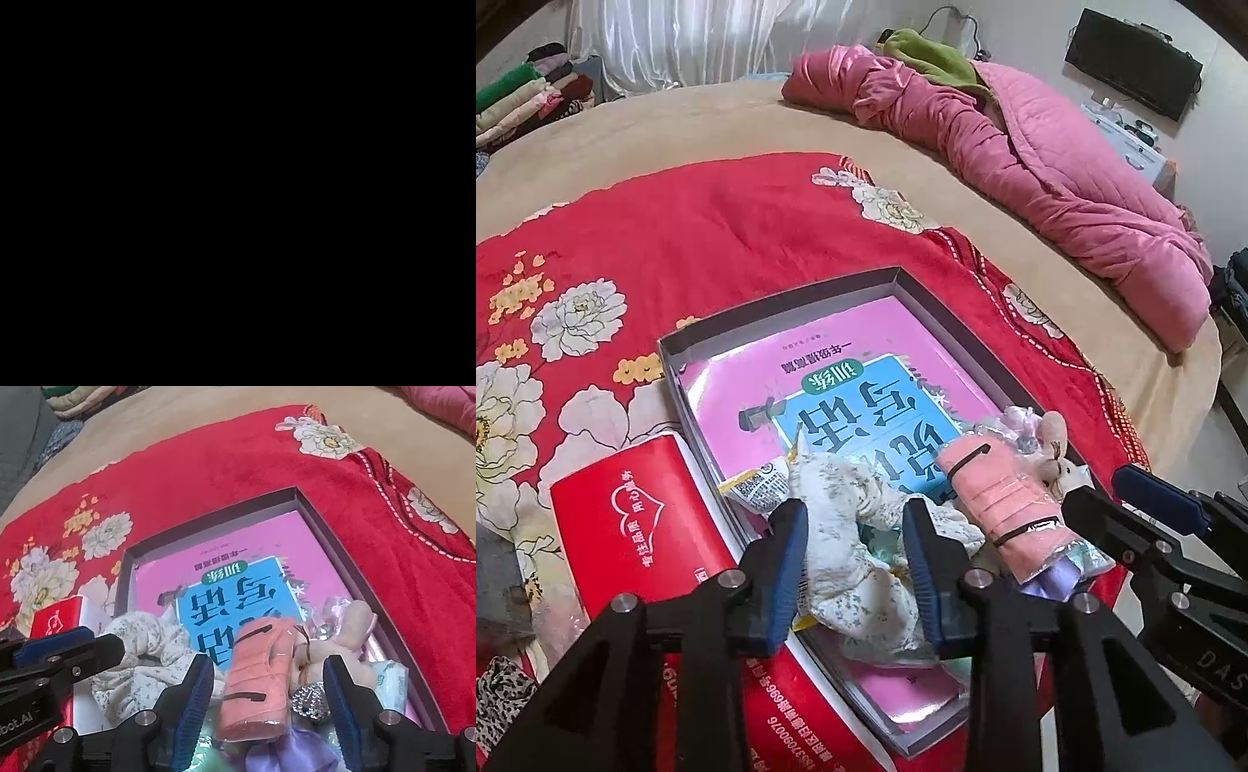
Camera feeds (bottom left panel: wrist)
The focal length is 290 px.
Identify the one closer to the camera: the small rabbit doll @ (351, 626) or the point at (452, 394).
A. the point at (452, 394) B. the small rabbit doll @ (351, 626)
B
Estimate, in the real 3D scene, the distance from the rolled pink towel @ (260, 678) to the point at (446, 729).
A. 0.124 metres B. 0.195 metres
A
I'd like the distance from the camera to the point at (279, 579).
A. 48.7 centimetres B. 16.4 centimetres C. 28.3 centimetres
C
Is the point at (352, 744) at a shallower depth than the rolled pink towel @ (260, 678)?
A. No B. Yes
B
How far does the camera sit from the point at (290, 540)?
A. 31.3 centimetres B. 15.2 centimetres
A
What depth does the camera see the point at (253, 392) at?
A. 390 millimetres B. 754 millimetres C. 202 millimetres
B
